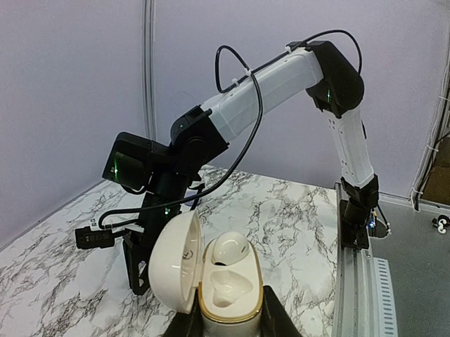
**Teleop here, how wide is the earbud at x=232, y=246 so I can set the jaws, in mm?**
15 mm

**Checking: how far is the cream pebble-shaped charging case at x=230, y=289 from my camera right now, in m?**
0.078 m

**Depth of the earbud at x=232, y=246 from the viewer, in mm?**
94 mm

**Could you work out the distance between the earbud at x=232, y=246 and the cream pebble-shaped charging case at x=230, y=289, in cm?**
2.0 cm

